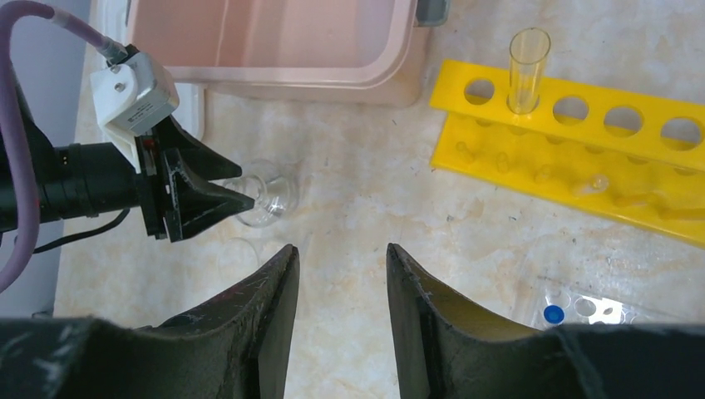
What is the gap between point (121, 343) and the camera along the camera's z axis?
3.6 centimetres

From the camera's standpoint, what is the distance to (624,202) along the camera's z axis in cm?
28.9

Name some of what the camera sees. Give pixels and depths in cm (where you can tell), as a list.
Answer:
- yellow rack [532, 170]: 32.3 cm
- clear holder [582, 307]

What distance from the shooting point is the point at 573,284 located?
0.317 m

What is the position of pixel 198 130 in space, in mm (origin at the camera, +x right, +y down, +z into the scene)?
(-212, -98, 490)

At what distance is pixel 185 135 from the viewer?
12.82 inches

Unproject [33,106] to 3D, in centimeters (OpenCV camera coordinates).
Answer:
(-53.9, -16.1, 60.0)

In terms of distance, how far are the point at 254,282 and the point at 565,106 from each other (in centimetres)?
32.5

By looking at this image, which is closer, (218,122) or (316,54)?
(316,54)

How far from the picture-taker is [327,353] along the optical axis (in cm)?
40.9

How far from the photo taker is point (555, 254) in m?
0.324

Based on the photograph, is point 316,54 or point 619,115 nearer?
point 619,115

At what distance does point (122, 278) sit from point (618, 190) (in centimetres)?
64.7

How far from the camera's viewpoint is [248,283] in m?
0.099

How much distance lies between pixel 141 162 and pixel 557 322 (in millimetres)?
322

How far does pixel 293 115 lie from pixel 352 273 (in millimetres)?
204

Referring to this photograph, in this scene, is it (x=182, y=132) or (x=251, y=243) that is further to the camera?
(x=251, y=243)

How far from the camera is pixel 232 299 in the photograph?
0.087 meters
